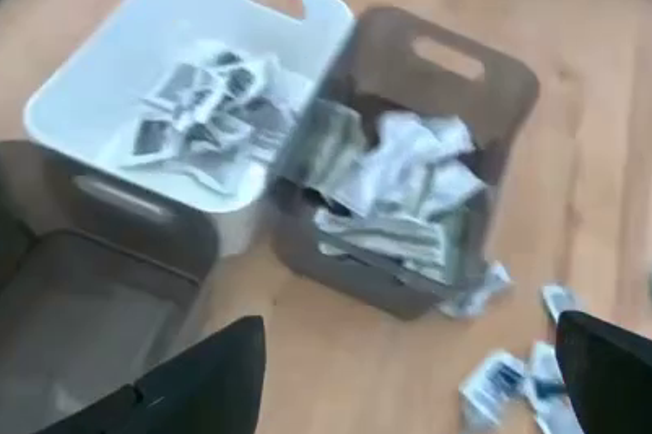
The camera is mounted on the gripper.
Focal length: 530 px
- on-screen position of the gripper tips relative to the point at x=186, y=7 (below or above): below
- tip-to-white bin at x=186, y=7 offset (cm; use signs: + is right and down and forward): [-14.3, -8.5, 33.7]
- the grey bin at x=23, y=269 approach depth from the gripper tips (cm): 20.2
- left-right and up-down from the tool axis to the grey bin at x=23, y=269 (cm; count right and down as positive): [-22.0, 7.3]
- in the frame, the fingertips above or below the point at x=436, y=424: above
